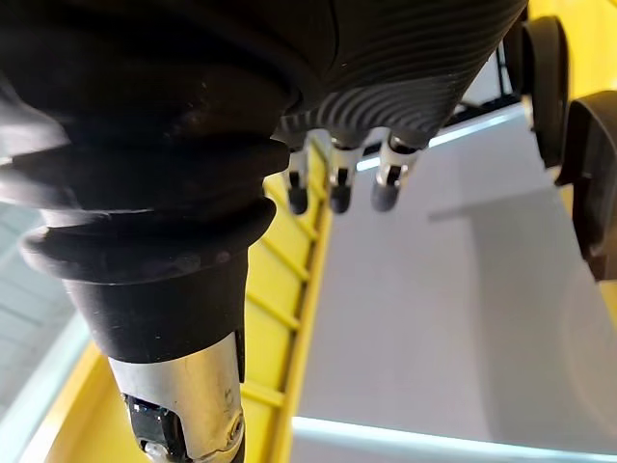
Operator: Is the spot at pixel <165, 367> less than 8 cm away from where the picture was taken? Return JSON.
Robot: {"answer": true}
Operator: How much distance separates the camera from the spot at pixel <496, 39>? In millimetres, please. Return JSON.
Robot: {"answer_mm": 65}
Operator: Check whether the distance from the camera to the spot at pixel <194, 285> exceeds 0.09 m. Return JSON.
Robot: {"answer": false}
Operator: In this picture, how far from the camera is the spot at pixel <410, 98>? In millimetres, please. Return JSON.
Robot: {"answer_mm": 77}
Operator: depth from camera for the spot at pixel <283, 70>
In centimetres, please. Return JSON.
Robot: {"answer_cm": 5.3}
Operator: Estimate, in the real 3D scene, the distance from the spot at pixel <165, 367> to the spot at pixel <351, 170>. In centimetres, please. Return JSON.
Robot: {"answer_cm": 12.6}
